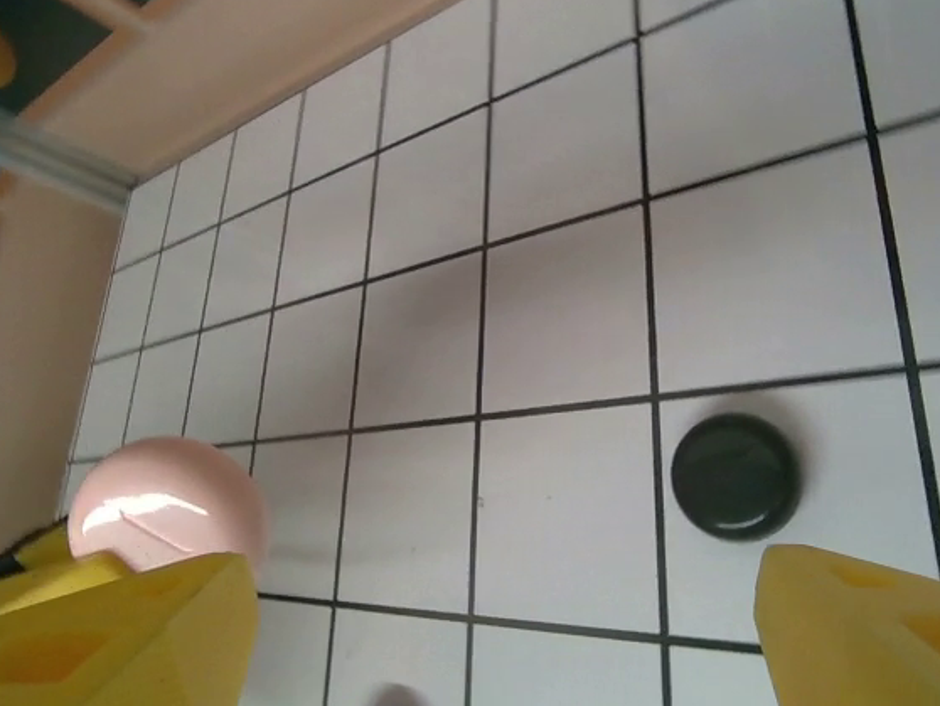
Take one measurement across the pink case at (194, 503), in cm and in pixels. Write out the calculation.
Physical size ≈ 4.6 cm
Edge pixels: (71, 503), (261, 503)
Size in the image = 261 - 71 = 190 px
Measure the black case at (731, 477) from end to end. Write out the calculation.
Physical size ≈ 4.8 cm
Edge pixels: (671, 477), (801, 477)
Size in the image = 801 - 671 = 130 px
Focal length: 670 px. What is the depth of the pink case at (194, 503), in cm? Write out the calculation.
Depth = focal length × physical size / size in the image = 670 × 4.6 / 190 = 16.2 cm
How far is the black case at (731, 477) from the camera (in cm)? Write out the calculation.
Depth = focal length × physical size / size in the image = 670 × 4.8 / 130 = 24.7 cm
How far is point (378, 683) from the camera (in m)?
0.35
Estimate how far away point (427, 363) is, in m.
0.39
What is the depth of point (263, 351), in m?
0.49
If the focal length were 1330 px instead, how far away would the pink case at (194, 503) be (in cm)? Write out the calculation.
Depth = focal length × physical size / size in the image = 1330 × 4.6 / 190 = 32.2 cm
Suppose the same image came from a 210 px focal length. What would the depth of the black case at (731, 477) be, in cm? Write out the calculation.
Depth = focal length × physical size / size in the image = 210 × 4.8 / 130 = 7.8 cm
